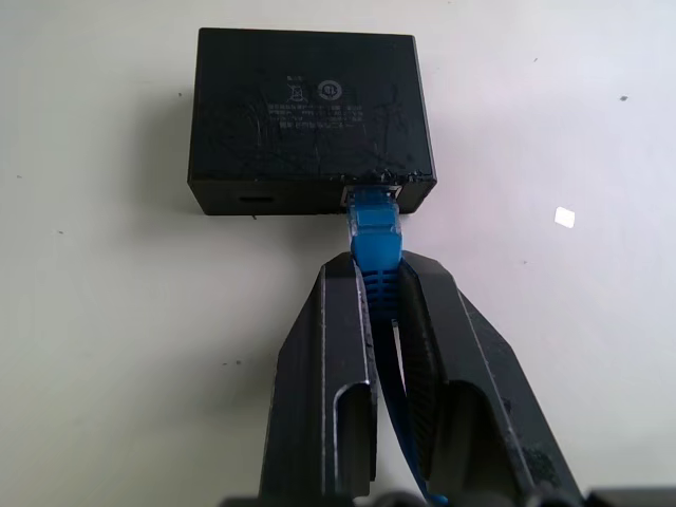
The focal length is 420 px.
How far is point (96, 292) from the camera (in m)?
0.10
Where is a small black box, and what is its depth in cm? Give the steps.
Position in the image: (306, 116)
Endpoints: (193, 121), (425, 121)
Size in pixels = 425 - 193 = 232 px
True size: about 5.3 cm
Distance from the camera = focal length * true size / size in pixels = 420 * 5.3 / 232 = 9.6 cm
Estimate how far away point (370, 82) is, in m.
0.10
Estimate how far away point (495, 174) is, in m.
0.12
